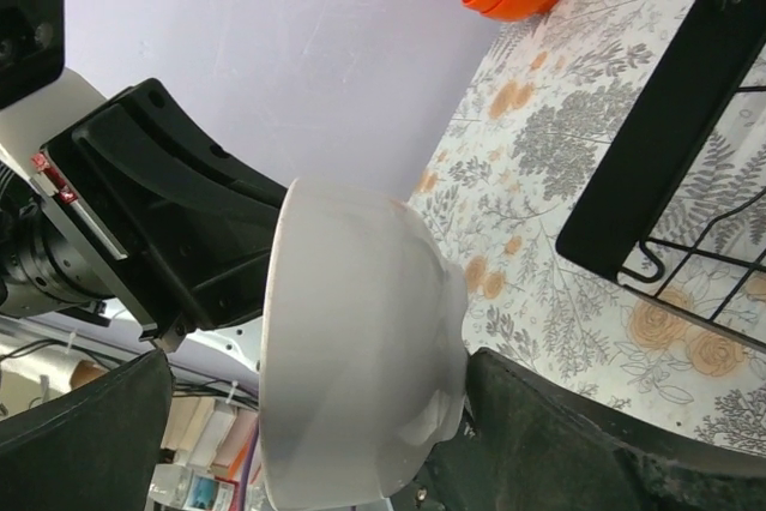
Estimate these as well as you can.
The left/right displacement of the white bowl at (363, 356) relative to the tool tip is 1 centimetre right.
